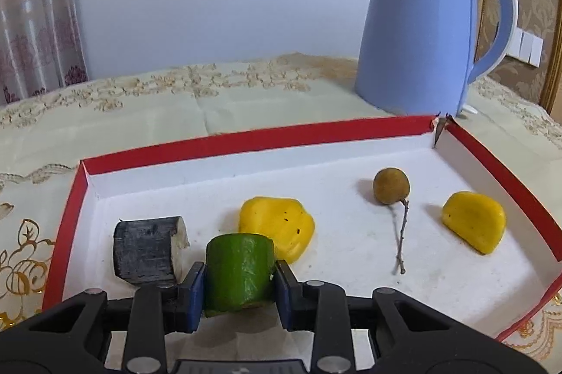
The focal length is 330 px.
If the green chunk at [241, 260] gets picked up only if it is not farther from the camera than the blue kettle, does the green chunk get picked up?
Yes.
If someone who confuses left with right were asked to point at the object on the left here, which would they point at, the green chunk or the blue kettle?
The blue kettle.
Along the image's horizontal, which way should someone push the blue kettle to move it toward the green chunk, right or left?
Left.
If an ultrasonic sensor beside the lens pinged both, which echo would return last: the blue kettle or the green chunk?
The blue kettle.
